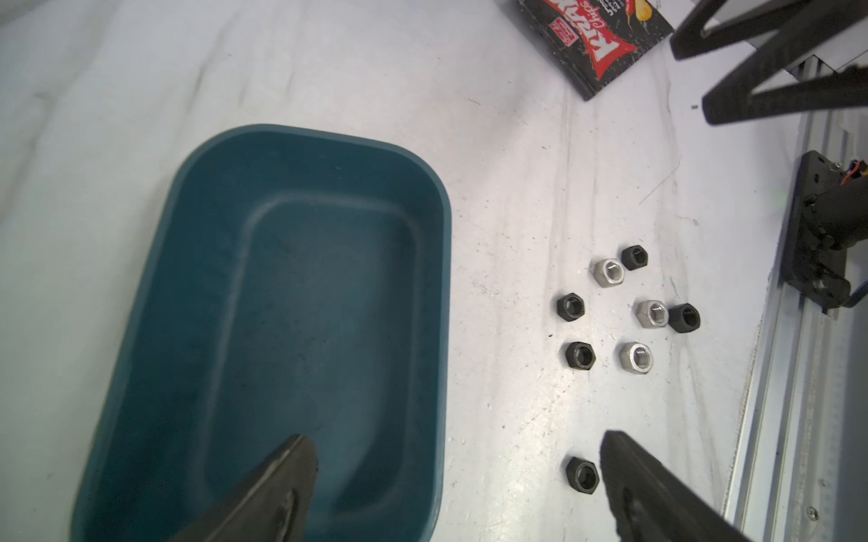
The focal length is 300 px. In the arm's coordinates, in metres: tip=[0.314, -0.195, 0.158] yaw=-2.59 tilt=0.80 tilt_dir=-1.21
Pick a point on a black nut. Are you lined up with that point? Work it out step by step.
Black nut: at (682, 313)
Spot straight below the gripper: (412, 406)
Offset right in the picture ≈ 0.247 m
Offset up in the picture ≈ 0.073 m
Picture right, in the arm's axes = (cos(yaw), sin(yaw)) = (cos(-2.59), sin(-2.59)) = (-0.852, -0.524)
Picture up, in the arm's axes = (-sin(yaw), cos(yaw)) = (0.524, -0.852)
Move = offset right × picture right + offset up × picture up = 0.247 × (-0.852, -0.524) + 0.073 × (0.524, -0.852) = (-0.172, -0.192) m
Goal = tip + move = (0.314, -0.195) + (-0.172, -0.192) = (0.142, -0.387) m
Length of the move = √((-0.172)² + (-0.192)²) = 0.258 m
Lined up (within 0.02 m)? 0.258 ≥ 0.02, so no
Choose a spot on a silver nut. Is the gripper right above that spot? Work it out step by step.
Silver nut: at (637, 360)
Spot straight below the gripper: (412, 406)
Offset right in the picture ≈ 0.199 m
Offset up in the picture ≈ 0.034 m
Picture right, in the arm's axes = (cos(yaw), sin(yaw)) = (cos(-2.59), sin(-2.59)) = (-0.852, -0.524)
Picture up, in the arm's axes = (-sin(yaw), cos(yaw)) = (0.524, -0.852)
Move = offset right × picture right + offset up × picture up = 0.199 × (-0.852, -0.524) + 0.034 × (0.524, -0.852) = (-0.152, -0.133) m
Goal = tip + move = (0.314, -0.195) + (-0.152, -0.133) = (0.162, -0.328) m
Length of the move = √((-0.152)² + (-0.133)²) = 0.202 m
Lined up (within 0.02 m)? 0.202 ≥ 0.02, so no
